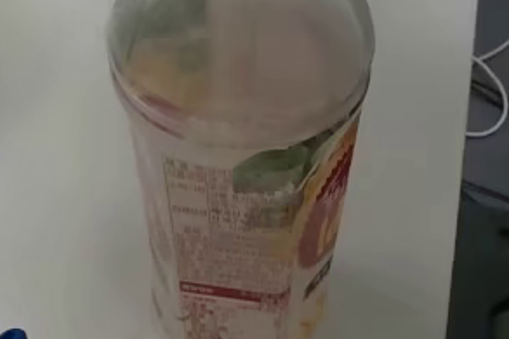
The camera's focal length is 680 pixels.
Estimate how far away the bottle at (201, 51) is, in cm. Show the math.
True size ≈ 6.2 cm
Opposite edges: (109, 34), (366, 84)
Size in pixels = √((366 - 109)² + (84 - 34)²) = 262 px
Distance = focal length · true size / size in pixels = 680 · 6.2 / 262 = 16.1 cm
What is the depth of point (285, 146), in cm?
16.0
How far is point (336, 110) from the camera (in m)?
0.162
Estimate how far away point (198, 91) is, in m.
0.151
